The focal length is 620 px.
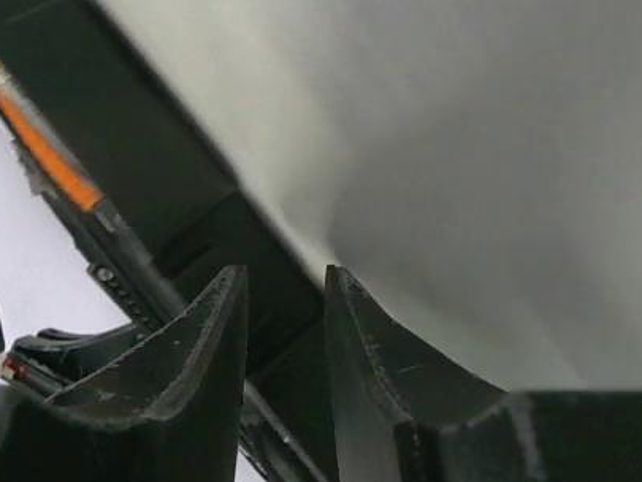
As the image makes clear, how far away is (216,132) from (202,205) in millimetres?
20

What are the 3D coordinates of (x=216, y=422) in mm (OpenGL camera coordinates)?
(-14, -25, -86)

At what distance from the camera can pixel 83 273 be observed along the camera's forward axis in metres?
0.893

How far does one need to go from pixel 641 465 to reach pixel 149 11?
0.145 m

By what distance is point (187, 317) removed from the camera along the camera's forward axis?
106 mm

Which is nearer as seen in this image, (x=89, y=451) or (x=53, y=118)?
(x=89, y=451)

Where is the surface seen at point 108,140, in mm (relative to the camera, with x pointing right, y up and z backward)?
(-57, 27, -163)

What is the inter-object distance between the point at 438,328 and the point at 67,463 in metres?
0.105

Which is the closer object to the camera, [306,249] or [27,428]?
[27,428]

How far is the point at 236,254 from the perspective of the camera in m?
0.168

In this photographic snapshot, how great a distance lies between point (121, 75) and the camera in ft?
0.547

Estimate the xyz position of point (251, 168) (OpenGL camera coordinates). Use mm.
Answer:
(-18, 19, -161)

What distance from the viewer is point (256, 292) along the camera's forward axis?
0.548 feet

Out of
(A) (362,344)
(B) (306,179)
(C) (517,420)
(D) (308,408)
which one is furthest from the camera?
(D) (308,408)

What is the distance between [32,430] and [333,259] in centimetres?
12.5

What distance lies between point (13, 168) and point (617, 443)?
0.970 m

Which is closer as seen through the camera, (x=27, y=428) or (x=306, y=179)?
(x=27, y=428)

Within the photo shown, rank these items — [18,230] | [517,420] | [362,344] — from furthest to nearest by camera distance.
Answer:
1. [18,230]
2. [362,344]
3. [517,420]

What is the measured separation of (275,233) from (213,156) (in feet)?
0.089

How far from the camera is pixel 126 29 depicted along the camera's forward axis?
0.166 m

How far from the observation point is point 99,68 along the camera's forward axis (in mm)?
166

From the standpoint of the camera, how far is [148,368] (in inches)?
3.34

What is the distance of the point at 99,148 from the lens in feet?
0.531
